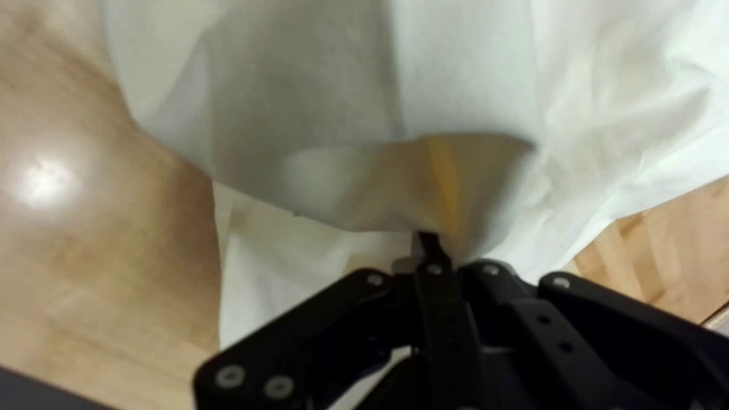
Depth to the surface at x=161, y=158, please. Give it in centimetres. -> Approximately 21.7 centimetres.
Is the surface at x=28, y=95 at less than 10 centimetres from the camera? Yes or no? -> No.
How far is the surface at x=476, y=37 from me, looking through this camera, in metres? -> Approximately 0.139 metres.
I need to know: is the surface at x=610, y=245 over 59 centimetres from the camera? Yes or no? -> No.
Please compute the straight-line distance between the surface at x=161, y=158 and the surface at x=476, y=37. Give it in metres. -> Approximately 0.166 metres.
